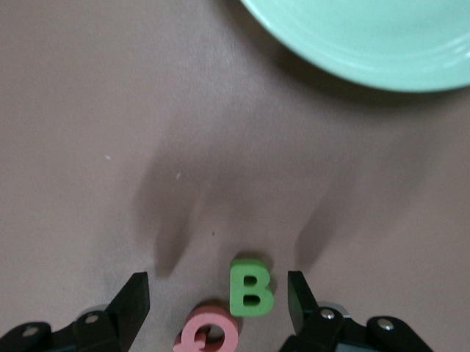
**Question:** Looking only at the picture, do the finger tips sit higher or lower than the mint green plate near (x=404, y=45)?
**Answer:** lower

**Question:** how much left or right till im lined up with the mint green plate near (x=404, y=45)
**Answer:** right 9.4 cm

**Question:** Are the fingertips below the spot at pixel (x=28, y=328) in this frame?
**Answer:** no

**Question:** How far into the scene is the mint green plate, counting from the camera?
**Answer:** 13.9 cm

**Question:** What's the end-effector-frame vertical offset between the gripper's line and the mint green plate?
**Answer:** up 12.7 cm

